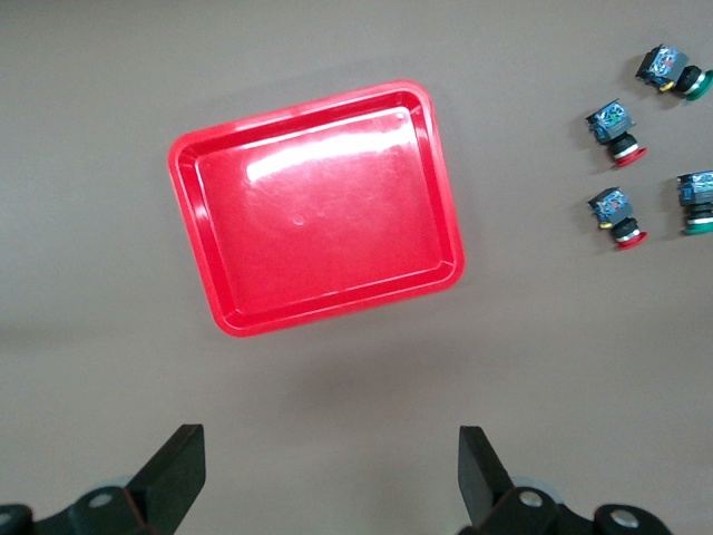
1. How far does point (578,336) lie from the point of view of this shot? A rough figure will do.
60 cm
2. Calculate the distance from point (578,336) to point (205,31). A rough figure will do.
63 cm
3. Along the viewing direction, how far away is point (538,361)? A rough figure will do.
60 cm
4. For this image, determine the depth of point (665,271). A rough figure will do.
59 cm
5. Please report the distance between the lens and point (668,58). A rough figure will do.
52 cm
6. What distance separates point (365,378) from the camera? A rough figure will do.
60 cm
